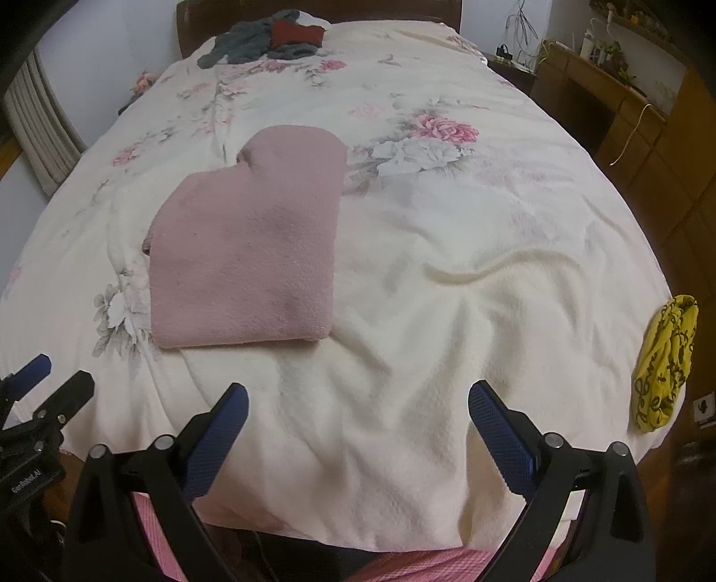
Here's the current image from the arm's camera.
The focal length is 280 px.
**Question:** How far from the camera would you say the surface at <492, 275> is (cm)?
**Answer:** 26.2 cm

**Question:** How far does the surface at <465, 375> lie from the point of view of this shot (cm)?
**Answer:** 20.0 cm

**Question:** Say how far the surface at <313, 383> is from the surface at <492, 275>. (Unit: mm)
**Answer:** 204 mm

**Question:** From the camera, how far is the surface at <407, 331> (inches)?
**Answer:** 9.0 in

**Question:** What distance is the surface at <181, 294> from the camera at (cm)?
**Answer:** 20.9 cm

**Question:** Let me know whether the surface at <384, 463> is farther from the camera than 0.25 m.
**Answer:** No

